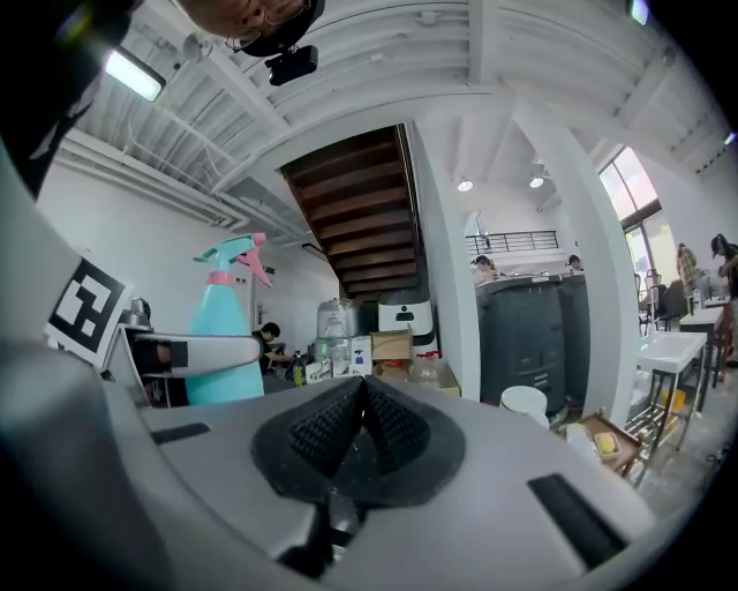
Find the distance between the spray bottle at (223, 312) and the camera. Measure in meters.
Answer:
0.14 m
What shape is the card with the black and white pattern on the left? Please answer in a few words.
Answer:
Square, seen at a tilt
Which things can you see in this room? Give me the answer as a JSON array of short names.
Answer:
["spray bottle", "black and white marker", "gripper", "staircase", "cardboard box", "large grey bins", "people", "ceiling lights", "railing", "windows", "white sink"]
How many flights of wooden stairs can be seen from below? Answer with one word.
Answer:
One
